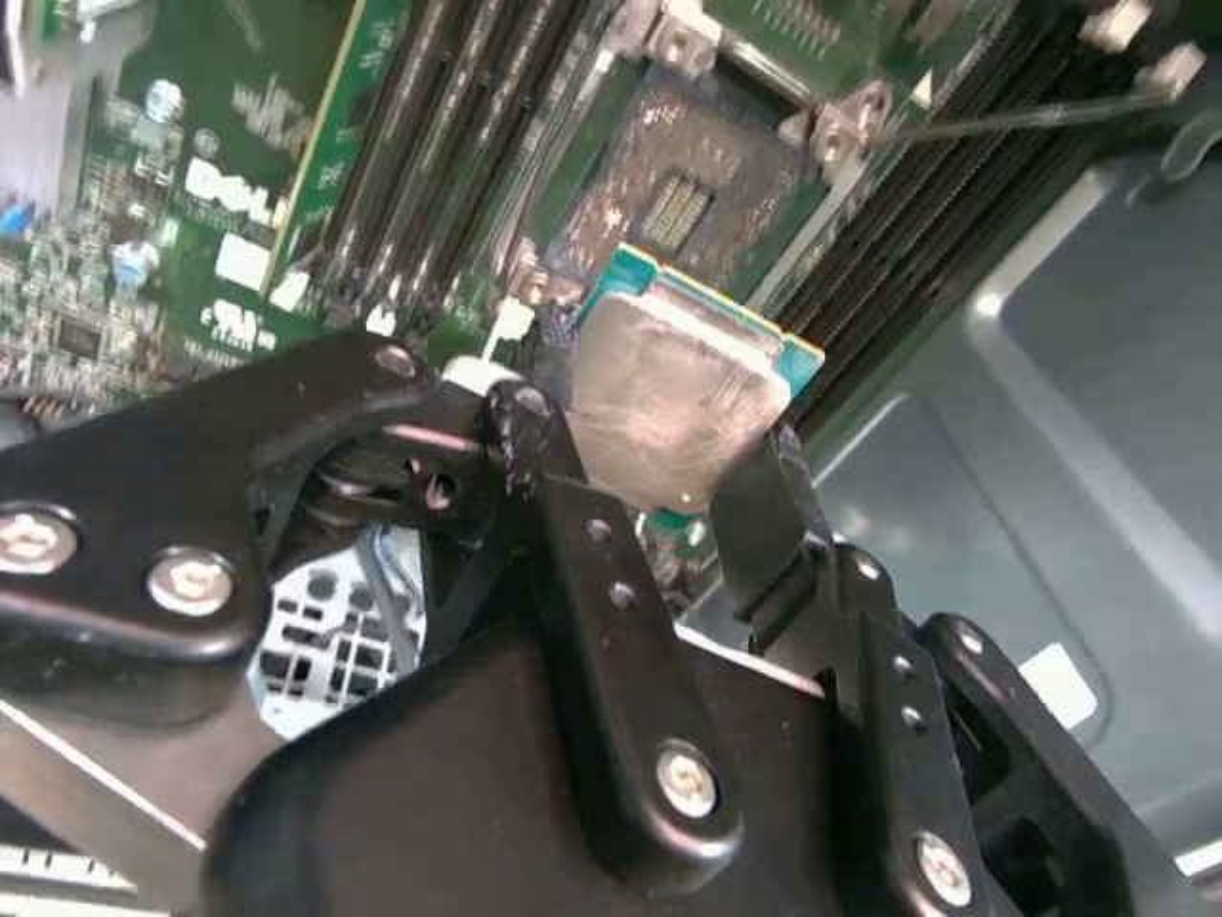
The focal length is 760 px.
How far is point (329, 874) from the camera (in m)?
0.05
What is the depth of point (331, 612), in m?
0.29
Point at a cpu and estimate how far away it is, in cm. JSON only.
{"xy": [676, 392], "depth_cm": 14.4}
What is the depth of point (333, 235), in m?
0.19
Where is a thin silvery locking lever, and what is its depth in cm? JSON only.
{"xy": [1011, 119], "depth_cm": 19.0}
